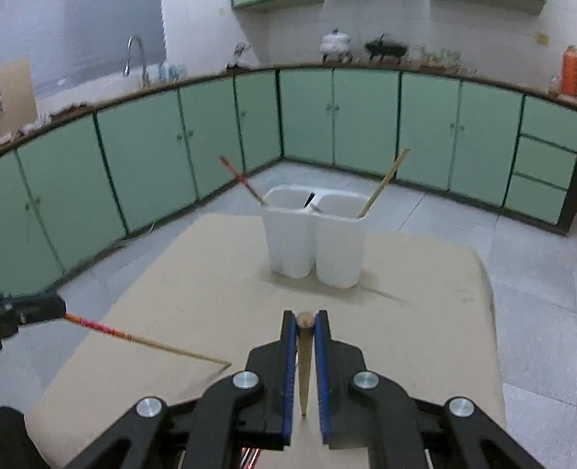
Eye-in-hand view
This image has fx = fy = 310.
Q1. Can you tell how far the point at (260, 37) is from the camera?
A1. 2.48m

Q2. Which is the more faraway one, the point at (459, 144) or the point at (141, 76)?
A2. the point at (141, 76)

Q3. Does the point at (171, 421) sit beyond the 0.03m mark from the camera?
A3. yep

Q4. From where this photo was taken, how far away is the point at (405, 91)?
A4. 1.61m

